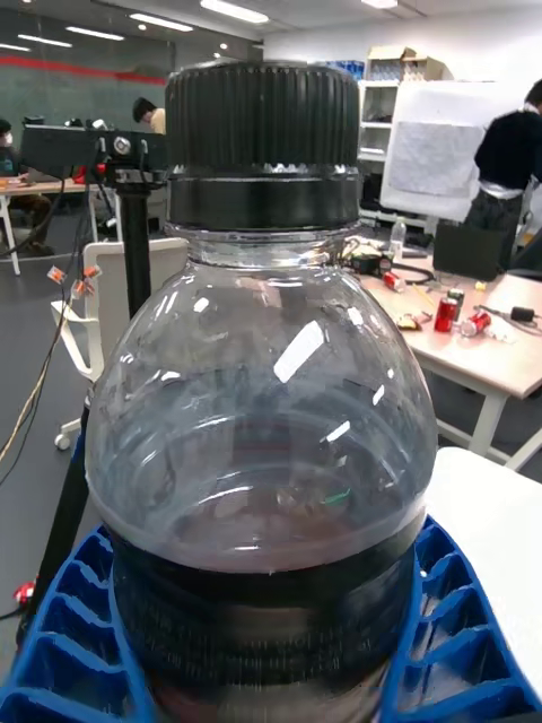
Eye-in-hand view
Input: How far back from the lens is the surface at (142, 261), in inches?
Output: 21.9in.
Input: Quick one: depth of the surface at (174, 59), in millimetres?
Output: 6770mm.
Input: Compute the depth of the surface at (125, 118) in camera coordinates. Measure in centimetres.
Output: 648.4cm.
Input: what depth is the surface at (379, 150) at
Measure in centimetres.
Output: 650.4cm.
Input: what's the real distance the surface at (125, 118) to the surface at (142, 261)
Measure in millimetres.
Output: 7153mm.
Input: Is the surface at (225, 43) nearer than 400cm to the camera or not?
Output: No.
